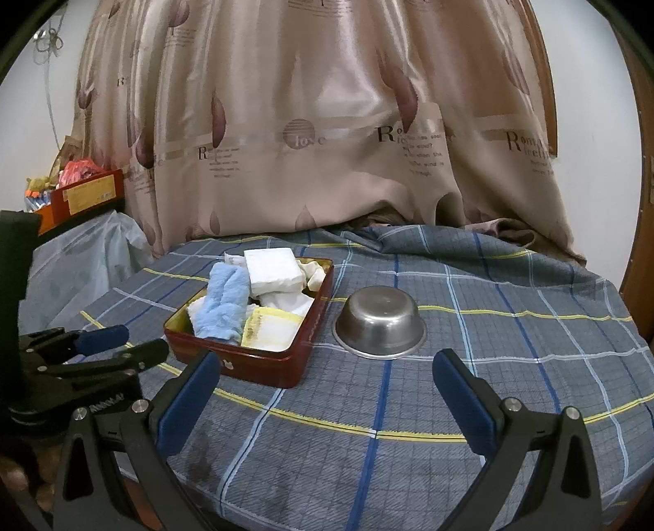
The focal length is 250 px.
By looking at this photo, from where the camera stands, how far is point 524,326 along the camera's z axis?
0.295 m

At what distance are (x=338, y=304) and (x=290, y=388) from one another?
17.1 centimetres

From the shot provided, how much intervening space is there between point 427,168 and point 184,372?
1.462 feet

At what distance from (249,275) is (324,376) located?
0.504ft

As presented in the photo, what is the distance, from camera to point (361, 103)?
483 millimetres

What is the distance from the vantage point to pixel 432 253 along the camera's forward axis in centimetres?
48.6

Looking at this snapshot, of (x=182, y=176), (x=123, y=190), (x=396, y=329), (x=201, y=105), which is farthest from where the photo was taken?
(x=123, y=190)

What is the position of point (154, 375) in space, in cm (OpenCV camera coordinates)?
(-21.7, 13.5, 24.2)

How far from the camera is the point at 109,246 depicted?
72.3 cm

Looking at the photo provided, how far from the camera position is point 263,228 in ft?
2.075

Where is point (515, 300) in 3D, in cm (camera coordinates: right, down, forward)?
(34.1, 5.8, 36.3)

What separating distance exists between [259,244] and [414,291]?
400 mm

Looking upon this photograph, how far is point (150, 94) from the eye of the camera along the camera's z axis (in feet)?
1.718

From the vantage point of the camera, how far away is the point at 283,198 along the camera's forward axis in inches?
23.23

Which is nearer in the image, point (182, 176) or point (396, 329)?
point (396, 329)

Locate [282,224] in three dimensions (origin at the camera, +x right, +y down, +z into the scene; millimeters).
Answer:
(-108, -100, 610)

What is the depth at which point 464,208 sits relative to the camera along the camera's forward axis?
0.522 meters

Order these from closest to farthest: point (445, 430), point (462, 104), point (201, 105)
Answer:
point (445, 430) < point (462, 104) < point (201, 105)

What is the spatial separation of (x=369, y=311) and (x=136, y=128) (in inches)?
33.97

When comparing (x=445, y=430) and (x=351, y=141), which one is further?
(x=351, y=141)

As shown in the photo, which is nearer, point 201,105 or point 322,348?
point 322,348

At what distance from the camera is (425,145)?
1.233ft

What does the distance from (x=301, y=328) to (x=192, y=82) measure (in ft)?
2.531
